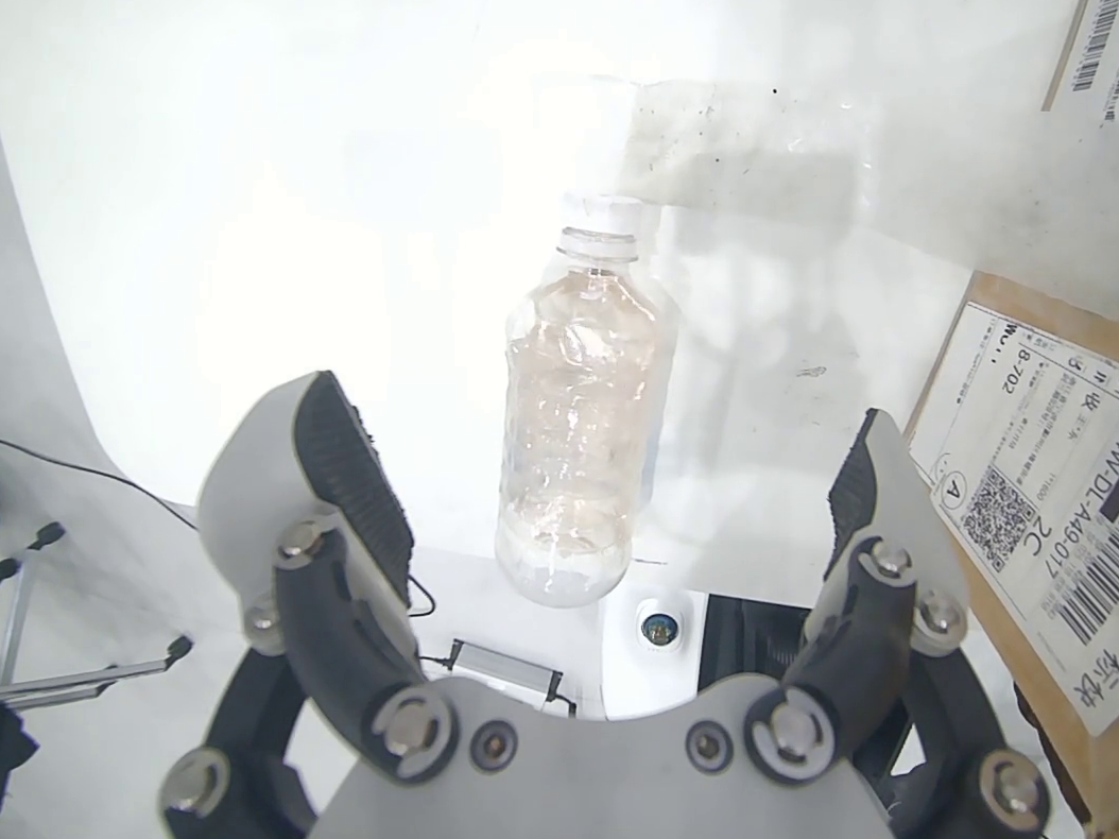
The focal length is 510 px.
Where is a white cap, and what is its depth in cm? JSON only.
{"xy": [605, 213], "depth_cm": 17.9}
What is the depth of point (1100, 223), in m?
0.149
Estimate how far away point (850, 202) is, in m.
0.204
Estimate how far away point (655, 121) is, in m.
0.201
